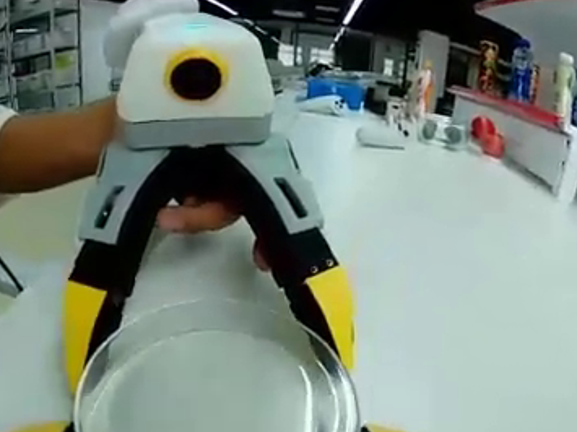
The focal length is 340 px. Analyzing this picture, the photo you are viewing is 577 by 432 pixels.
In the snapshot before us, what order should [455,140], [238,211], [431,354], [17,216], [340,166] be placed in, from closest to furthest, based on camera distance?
[431,354]
[238,211]
[340,166]
[455,140]
[17,216]

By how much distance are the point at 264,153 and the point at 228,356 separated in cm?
10.3

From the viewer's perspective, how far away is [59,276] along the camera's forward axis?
17.4 centimetres

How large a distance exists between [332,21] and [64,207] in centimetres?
561.5

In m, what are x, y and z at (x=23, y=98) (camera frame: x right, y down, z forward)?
(-3.424, -1.787, 3.431)

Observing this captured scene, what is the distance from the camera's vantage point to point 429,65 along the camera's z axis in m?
1.028

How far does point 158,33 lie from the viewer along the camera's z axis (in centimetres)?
12.7

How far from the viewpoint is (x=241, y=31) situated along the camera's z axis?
13.7 centimetres

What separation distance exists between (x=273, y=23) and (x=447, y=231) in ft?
21.348

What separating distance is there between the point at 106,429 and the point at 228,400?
0.158ft

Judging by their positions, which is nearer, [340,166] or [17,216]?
[340,166]

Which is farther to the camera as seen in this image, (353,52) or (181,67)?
(353,52)

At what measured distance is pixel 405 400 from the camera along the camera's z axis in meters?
0.131

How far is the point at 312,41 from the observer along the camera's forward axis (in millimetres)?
5801

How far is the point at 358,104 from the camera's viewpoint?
3.690ft

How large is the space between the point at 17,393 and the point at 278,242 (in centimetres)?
14.0

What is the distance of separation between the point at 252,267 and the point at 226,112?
0.098m

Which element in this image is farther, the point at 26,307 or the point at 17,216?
the point at 17,216

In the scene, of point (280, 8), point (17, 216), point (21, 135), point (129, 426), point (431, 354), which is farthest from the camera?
point (280, 8)

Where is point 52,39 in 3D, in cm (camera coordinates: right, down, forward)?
(-292.7, -254.2, 334.9)

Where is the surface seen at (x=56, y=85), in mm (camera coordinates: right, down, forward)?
(-3002, -1937, 3644)

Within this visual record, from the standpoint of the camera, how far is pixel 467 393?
0.136 m

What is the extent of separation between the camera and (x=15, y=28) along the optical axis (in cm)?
296.1
